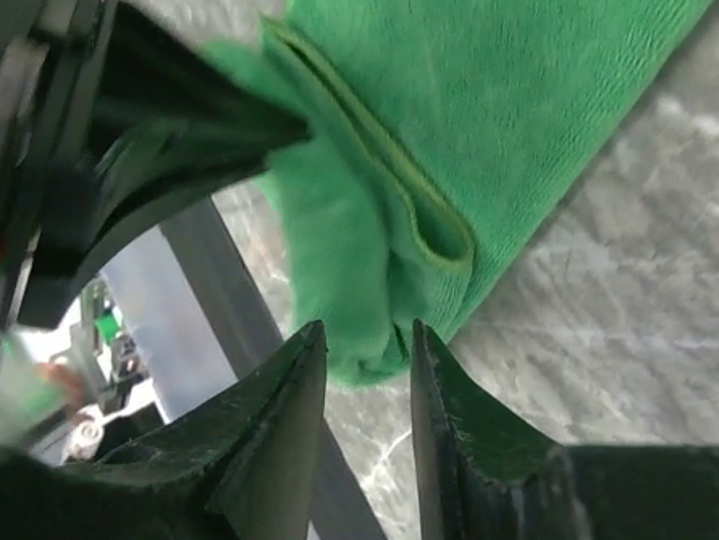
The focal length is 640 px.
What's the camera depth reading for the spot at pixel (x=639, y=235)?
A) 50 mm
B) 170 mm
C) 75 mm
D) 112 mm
B
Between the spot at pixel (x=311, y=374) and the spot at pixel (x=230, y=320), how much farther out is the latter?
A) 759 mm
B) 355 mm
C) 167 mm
B
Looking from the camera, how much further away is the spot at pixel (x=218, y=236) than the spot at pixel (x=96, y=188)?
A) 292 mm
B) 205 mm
A
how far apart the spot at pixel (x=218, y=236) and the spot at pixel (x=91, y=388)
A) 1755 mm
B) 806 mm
B
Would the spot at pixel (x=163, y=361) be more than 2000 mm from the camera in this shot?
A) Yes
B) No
B
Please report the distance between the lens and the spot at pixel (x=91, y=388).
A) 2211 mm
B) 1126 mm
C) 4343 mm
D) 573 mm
B
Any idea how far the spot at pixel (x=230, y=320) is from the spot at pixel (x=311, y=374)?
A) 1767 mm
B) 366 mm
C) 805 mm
B
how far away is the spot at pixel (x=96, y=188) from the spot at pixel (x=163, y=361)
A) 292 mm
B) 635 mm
B
